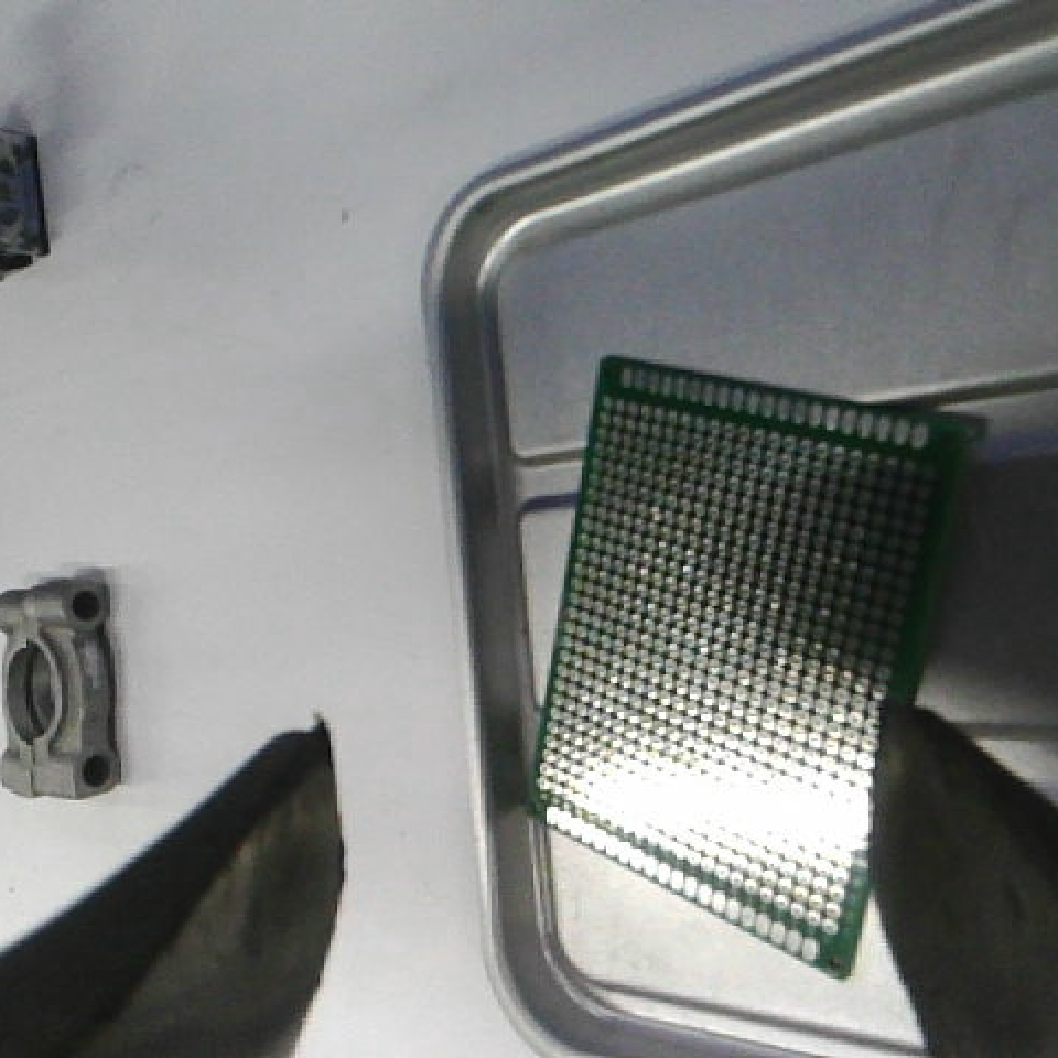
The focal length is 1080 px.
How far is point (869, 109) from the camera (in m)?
0.15
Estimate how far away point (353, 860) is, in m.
0.22
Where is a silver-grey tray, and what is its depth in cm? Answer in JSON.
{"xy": [1012, 214], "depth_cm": 13.7}
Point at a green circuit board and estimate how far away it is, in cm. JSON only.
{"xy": [757, 549], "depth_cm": 15.9}
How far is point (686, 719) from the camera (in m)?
0.17
